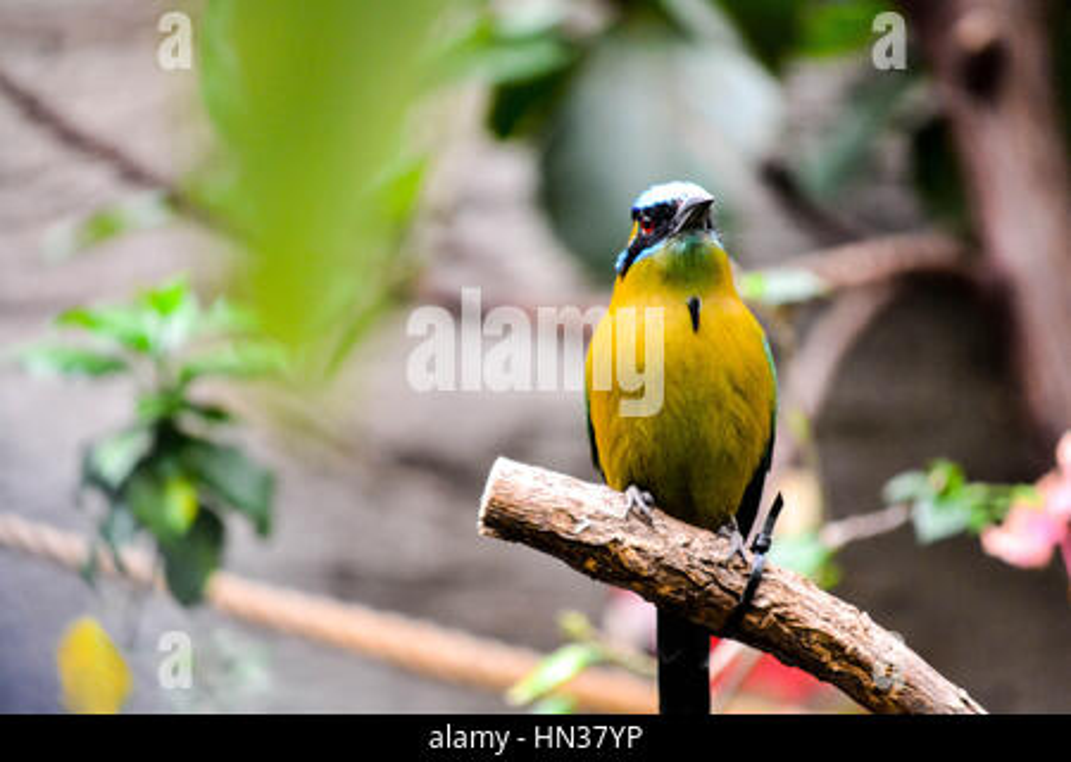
the spot at pixel column 693, row 451 vs the spot at pixel column 139, row 475 nearer - the spot at pixel column 693, row 451
the wooden perch at column 712, row 586 depth estimate - 68.5 cm
the spot at pixel column 636, row 517 camera depth - 68.7 cm
